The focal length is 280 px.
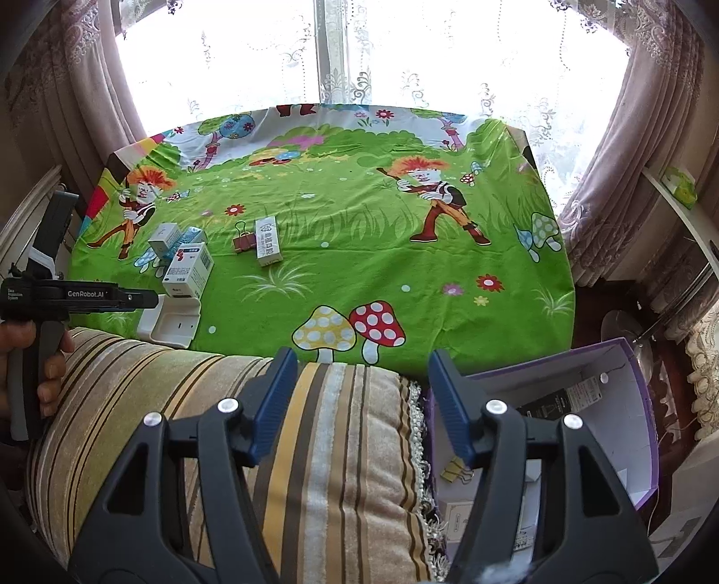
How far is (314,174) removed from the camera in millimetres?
480

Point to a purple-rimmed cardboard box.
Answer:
[615,426]

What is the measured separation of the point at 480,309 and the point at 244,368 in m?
0.249

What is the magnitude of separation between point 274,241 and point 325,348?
0.158m

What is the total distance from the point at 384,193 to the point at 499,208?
18.8 cm

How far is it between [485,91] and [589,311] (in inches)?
40.72

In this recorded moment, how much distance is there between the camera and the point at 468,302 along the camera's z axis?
11.84 inches

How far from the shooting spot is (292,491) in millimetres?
115

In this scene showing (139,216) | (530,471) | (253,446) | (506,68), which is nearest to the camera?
(253,446)

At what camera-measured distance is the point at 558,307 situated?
0.946ft

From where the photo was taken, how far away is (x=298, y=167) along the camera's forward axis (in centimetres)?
50.2

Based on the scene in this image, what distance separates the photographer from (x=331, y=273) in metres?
0.329

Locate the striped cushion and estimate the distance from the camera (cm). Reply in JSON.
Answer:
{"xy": [315, 431], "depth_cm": 15.6}

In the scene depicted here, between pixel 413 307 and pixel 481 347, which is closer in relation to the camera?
pixel 481 347

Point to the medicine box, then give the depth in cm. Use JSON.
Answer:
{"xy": [189, 272], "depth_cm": 28.2}

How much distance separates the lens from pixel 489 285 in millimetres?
314

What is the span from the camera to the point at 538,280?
0.309 m

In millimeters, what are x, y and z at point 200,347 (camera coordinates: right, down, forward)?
(-183, 76, 264)

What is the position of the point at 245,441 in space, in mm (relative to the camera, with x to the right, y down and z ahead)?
(-34, 47, 64)

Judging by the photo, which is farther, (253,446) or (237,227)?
(237,227)
